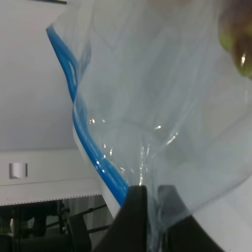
### Is the distance from the camera to point <45, 108> greater than the distance to point <46, 147>?
nope

### What depth does the camera see point <22, 143> at, in mm? No need to be exact. Reply in plain English.
The z-distance from the camera to point <22, 143> is 1117 mm.

### What's the front-to-back distance from point <34, 115> to point <41, 173>, relative to the camera, in mm? No need to be exact. Reply in plain English.
Along the depth axis, point <41, 173> lies beyond point <34, 115> by 284 mm.

### Tell me the distance from the camera to point <53, 165>. (Unit: mm) No need to be exact. Reply in plain English.
By my estimate, point <53, 165> is 1267 mm from the camera.

